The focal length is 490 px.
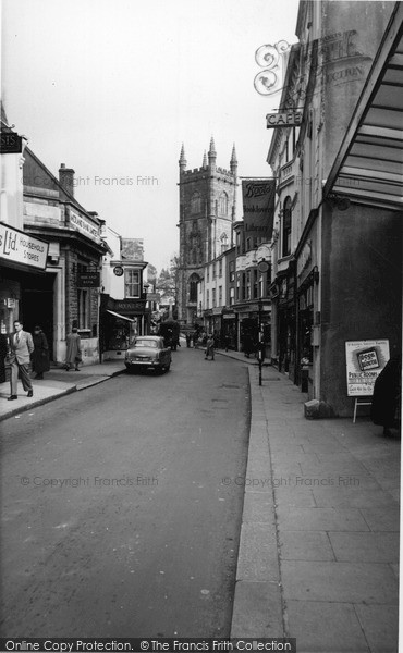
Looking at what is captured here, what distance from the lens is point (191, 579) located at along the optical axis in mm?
3664

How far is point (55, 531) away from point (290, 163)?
58.7ft

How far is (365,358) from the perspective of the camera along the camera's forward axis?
9.59m

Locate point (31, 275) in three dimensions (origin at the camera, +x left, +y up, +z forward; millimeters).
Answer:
(6481, 1926, 18641)

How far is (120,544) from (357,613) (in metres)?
2.01

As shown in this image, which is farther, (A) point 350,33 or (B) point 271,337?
(B) point 271,337

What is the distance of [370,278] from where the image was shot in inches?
379

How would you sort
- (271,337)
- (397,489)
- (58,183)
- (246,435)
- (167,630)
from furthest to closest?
(271,337)
(58,183)
(246,435)
(397,489)
(167,630)

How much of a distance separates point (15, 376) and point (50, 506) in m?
6.50

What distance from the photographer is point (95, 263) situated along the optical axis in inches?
947

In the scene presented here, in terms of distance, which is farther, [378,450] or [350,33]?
[350,33]

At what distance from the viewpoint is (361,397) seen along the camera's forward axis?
31.9ft

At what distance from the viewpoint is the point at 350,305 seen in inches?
382

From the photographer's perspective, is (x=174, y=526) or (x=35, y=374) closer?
(x=174, y=526)

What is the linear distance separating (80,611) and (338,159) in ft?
20.4

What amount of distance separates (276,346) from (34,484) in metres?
22.4

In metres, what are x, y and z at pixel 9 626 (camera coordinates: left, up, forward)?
(1.21, -1.89, 3.09)

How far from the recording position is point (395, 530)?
438 cm

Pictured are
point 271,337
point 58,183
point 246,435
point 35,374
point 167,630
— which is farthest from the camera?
point 271,337

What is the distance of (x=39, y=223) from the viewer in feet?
62.4

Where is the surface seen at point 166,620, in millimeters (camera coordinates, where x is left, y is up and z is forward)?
(226, -1884, 3135)

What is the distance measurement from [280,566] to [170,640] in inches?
46.4

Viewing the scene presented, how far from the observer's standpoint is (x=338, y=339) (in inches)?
385
